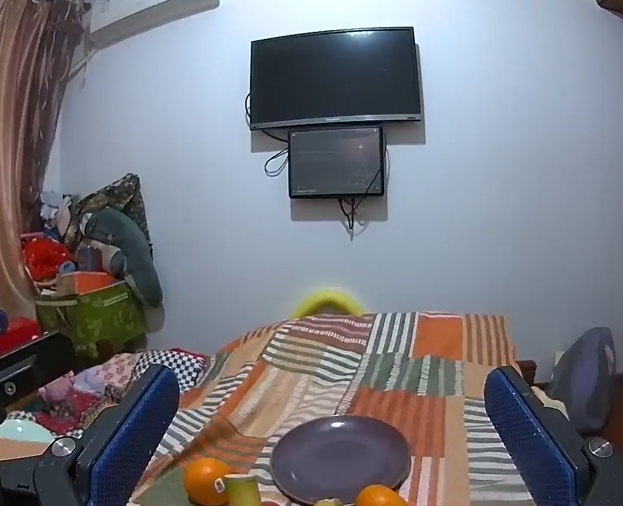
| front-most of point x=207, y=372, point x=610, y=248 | point x=207, y=372 |
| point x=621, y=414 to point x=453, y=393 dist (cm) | 137.5 |
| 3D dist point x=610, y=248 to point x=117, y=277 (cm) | 238.9 |
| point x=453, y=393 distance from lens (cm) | 60.7 |
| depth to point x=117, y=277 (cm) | 162.6 |
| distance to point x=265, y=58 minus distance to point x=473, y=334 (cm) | 67.3 |
